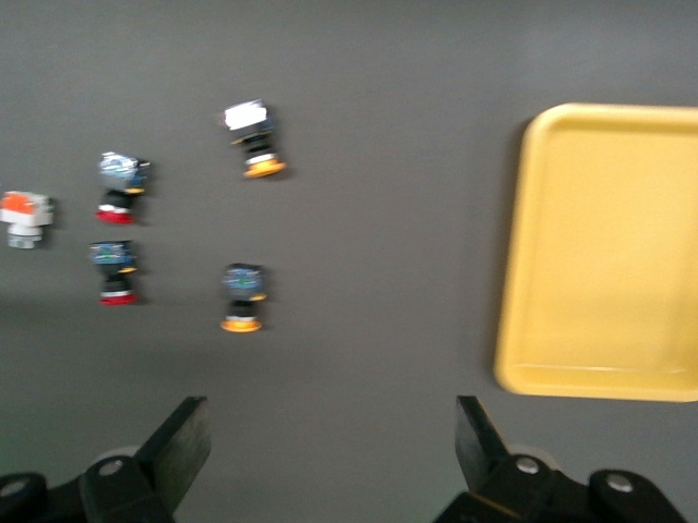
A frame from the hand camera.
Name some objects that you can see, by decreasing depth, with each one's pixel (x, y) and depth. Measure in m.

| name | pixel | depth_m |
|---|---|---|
| yellow plastic tray | [601, 291] | 0.500 |
| small black toy figure | [115, 259] | 0.491 |
| small black toy figure | [243, 282] | 0.489 |
| small white orange toy | [26, 213] | 0.488 |
| small black toy figure | [123, 178] | 0.467 |
| small black toy figure | [251, 124] | 0.450 |

